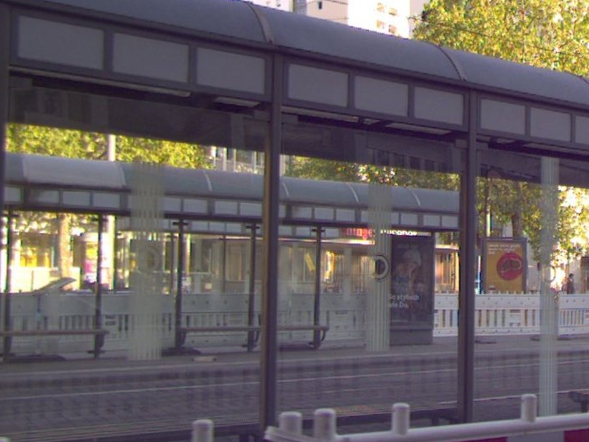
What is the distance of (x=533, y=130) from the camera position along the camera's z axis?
18.6 ft

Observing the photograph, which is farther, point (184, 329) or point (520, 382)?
point (184, 329)

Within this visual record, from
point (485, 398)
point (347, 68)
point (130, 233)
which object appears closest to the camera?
point (130, 233)

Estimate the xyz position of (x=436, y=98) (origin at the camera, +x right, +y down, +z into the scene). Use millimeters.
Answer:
(916, -766, 5338)

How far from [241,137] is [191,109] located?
1.34 feet

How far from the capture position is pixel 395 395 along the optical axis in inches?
408

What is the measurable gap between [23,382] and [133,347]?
775cm

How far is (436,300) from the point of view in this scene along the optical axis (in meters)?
17.8

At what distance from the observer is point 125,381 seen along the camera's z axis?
1164 centimetres

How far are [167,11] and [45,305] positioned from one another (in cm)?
1032

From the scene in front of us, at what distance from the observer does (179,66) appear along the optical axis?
4.65m

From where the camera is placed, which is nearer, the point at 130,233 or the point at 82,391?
the point at 130,233

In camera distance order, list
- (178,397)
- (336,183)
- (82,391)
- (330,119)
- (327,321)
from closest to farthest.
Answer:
(330,119), (178,397), (82,391), (336,183), (327,321)

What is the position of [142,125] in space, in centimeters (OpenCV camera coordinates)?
(-102, -64, 617)

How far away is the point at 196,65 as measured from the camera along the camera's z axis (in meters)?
4.71

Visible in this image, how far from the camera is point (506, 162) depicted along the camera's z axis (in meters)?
7.53

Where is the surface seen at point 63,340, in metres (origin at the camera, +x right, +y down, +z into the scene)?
(-3.68, 1.91, 14.64)

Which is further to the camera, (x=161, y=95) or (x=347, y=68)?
(x=161, y=95)

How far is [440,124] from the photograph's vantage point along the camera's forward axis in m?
5.50

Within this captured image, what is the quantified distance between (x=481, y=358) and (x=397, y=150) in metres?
8.14

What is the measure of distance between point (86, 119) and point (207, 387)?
5660 millimetres

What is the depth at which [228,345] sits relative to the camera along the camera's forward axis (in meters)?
15.3

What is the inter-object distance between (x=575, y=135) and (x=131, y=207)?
10.4ft
